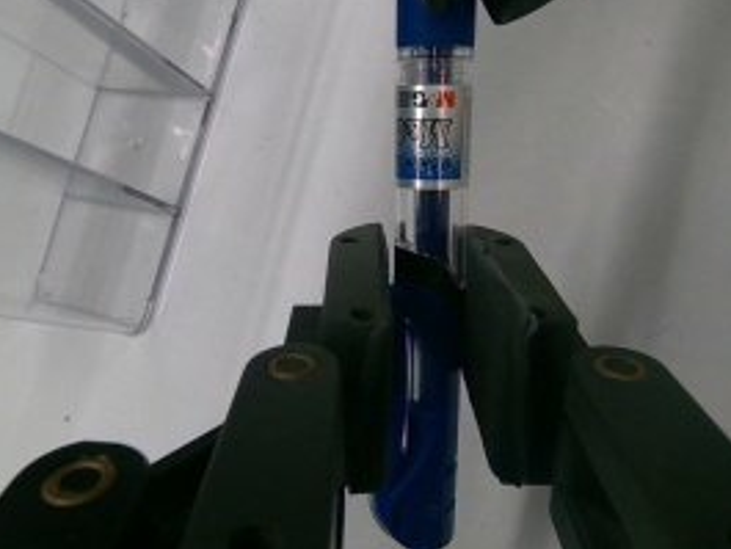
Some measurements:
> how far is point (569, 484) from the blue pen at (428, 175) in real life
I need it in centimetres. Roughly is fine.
4 centimetres.
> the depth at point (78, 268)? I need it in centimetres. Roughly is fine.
17 centimetres.
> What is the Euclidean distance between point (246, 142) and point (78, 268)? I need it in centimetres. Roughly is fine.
7 centimetres.
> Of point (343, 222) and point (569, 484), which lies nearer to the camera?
Point (569, 484).
